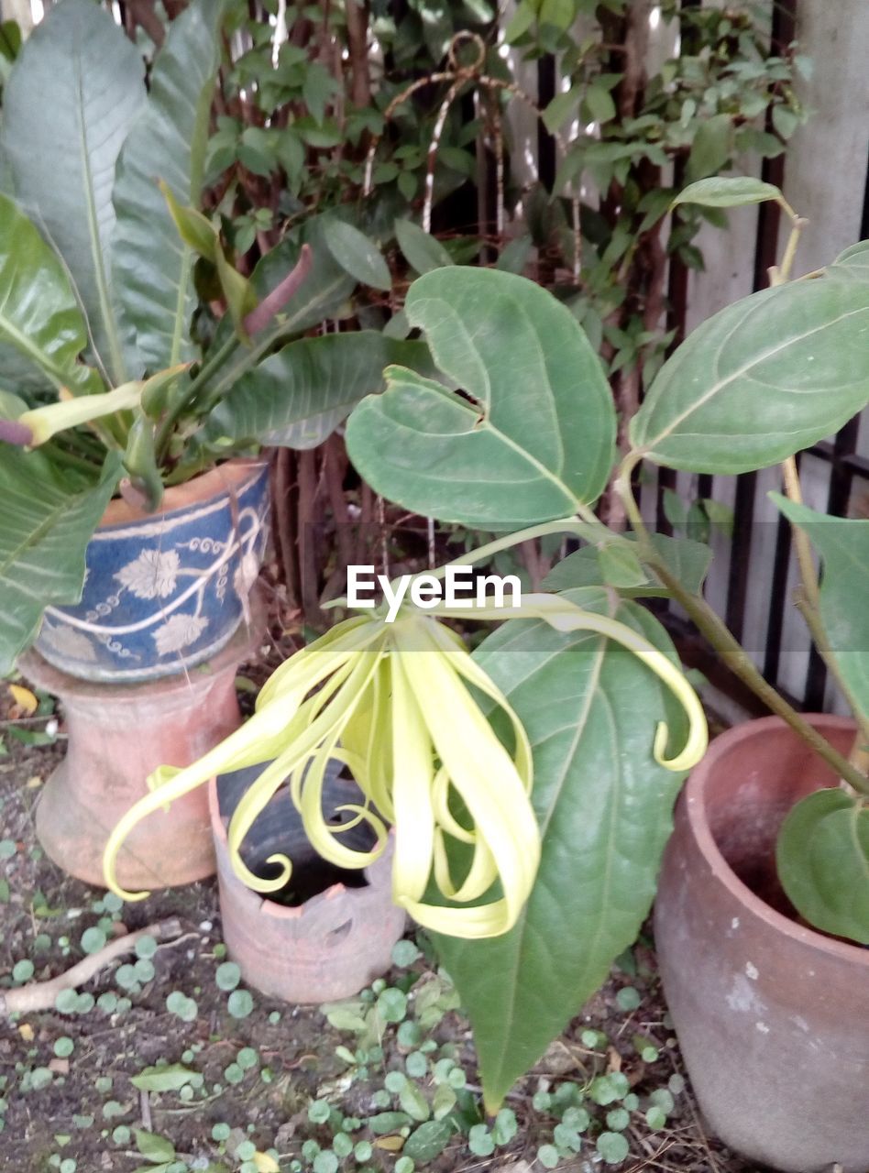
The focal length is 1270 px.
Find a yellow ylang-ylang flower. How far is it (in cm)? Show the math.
Location: (405, 759)
Edge pixels: (114, 829), (705, 721)
Apparent span = √((705 − 114)² + (829 − 721)²) = 601 px
Actual span ≈ 15.8 cm
Distance = focal length × actual span / apparent span = 1270 × 15.8 / 601 = 33.4 cm
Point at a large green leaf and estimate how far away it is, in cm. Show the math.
Location: (577, 830)
Edge pixels: (492, 1109), (605, 595)
Apparent span = √((605 − 492)² + (1109 − 595)²) = 526 px
Actual span ≈ 14.7 cm
Distance = focal length × actual span / apparent span = 1270 × 14.7 / 526 = 35.5 cm
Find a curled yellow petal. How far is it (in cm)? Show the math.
Location: (629, 641)
Edge pixels: (436, 608), (706, 729)
Apparent span = √((706 − 436)² + (729 − 608)²) = 296 px
Actual span ≈ 8.2 cm
Distance = focal length × actual span / apparent span = 1270 × 8.2 / 296 = 35.2 cm
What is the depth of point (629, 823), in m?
0.356
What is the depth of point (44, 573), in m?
0.449
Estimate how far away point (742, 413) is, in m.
0.354
